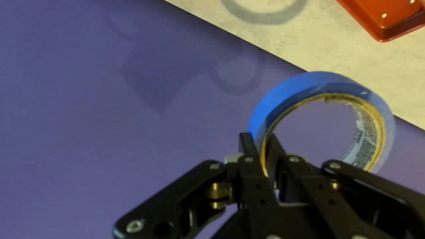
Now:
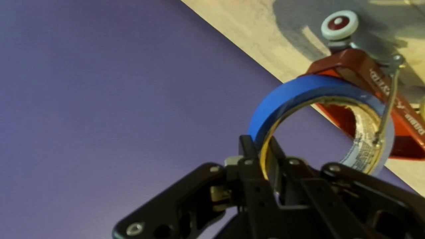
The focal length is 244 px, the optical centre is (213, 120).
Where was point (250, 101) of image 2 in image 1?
[257, 81]
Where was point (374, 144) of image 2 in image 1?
moved
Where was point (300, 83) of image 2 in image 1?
moved
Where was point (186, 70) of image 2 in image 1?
[195, 65]
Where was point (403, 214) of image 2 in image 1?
on the gripper
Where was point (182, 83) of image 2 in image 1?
[194, 76]
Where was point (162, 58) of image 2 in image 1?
[171, 58]
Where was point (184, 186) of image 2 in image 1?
on the gripper
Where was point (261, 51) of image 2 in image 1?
[260, 24]
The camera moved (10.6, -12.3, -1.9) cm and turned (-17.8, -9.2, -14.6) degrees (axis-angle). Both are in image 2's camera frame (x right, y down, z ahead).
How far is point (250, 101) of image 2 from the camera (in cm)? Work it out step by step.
Same point in image 1: (257, 81)
Lens distortion: small
With the camera's turn undone = (257, 81) rotated by (17.8, 9.2, 14.6) degrees = (326, 13)
Parallax in y = 13 - 101 = -88 px
Pixels from centre = 13 - 120 = -107 px
Depth = (focal length · move down - pixels from centre · move ahead) / parallax = (244 · (-12.3) - (-107) · (-1.9)) / (-88) = (-3001.2 - 203.3) / (-88) = -3204.5 / (-88) = 36.4 cm
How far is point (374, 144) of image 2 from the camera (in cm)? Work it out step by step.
Same point in image 1: it moved, so can't triangulate
Depth ≈ 15.5 cm
